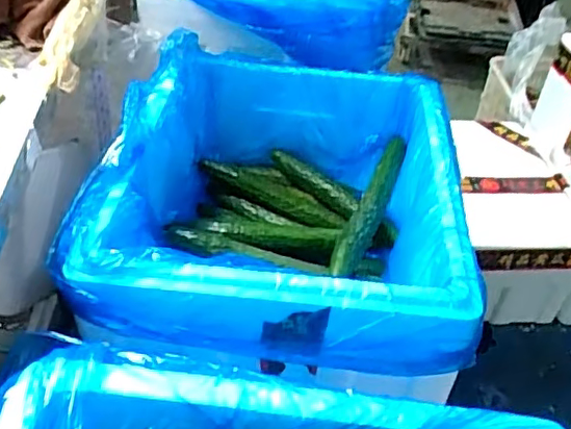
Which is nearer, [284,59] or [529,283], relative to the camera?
[284,59]

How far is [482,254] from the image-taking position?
1.172m

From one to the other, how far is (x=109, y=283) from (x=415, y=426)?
292 millimetres

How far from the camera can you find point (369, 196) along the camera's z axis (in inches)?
31.62

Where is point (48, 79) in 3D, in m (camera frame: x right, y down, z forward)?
(-0.242, -0.137, 0.620)

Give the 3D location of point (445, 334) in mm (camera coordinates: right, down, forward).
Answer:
(144, 108, 548)

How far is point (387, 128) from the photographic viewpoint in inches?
34.69

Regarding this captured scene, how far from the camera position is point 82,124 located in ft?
2.870

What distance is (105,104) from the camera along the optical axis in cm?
86.7

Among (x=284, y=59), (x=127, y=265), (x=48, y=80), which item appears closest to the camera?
(x=127, y=265)

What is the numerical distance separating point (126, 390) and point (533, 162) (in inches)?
45.99

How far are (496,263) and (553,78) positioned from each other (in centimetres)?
46.1

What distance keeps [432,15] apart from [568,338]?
1.666 metres

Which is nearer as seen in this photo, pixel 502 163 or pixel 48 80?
pixel 48 80

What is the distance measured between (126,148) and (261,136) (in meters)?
0.279

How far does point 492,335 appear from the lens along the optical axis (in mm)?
1282

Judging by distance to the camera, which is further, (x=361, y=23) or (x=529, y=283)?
(x=529, y=283)

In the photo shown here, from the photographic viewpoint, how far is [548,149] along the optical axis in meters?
1.367

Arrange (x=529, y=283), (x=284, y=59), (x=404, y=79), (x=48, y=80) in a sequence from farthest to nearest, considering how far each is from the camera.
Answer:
(x=529, y=283), (x=284, y=59), (x=404, y=79), (x=48, y=80)

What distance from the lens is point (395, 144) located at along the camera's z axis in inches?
34.85

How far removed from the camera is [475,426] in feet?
1.339

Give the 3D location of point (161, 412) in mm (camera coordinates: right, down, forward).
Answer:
(-83, 133, 407)

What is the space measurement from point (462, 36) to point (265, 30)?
158.3 centimetres
